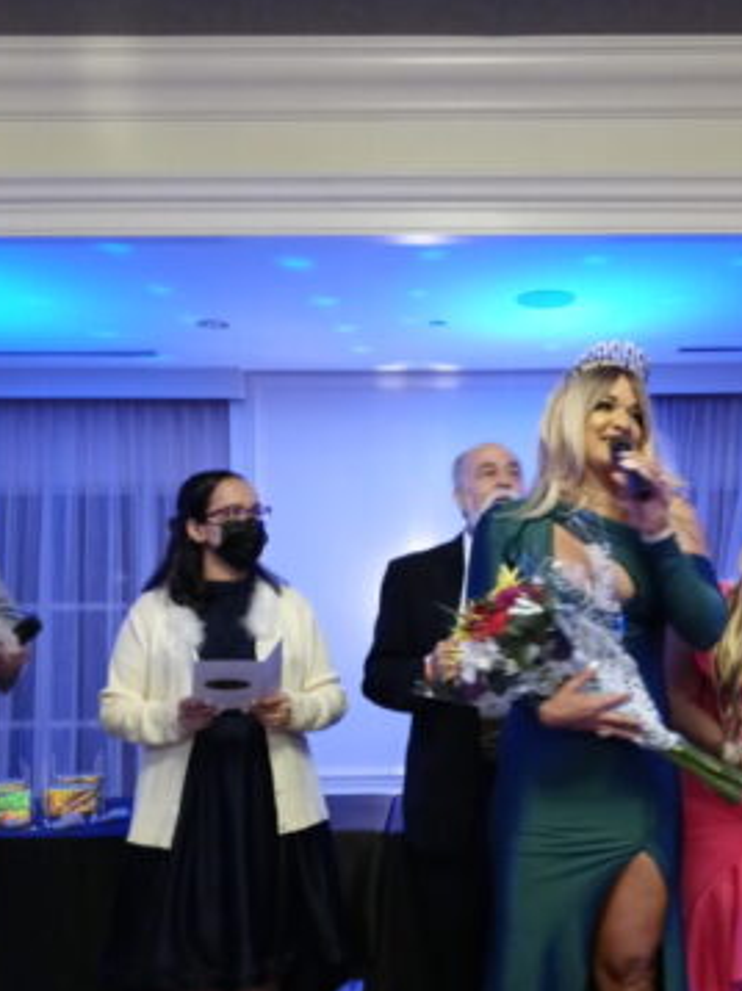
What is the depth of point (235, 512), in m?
2.879
